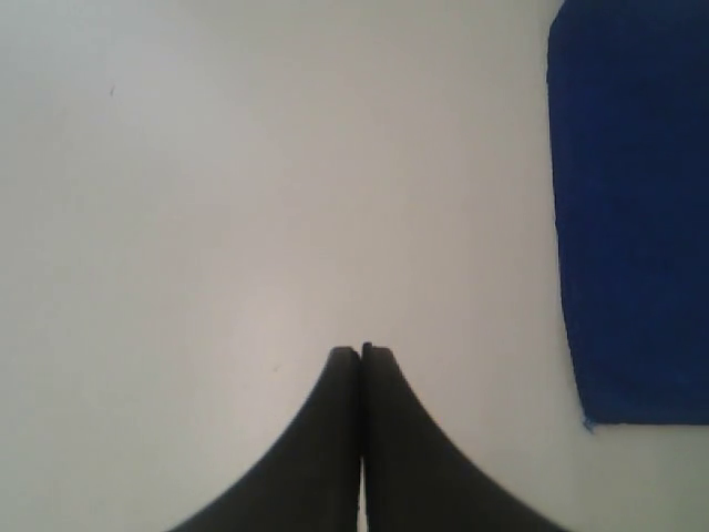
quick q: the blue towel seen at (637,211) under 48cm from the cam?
yep
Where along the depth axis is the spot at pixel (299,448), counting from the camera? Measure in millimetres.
around 78mm
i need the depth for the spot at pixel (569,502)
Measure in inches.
around 11.7in
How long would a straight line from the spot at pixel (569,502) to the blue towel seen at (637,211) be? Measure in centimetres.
around 17.0cm
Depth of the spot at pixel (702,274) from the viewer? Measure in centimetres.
around 30.8cm
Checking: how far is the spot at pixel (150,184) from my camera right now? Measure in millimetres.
around 406mm
